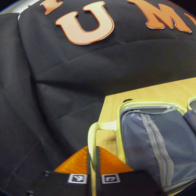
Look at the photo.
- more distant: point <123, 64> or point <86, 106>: point <86, 106>
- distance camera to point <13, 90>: 16.3 in
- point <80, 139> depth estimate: 27.9 in
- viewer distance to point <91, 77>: 23.3 in
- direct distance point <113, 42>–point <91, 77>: 10.7 in
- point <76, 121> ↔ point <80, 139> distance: 7.0 in
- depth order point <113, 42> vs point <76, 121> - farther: point <76, 121>
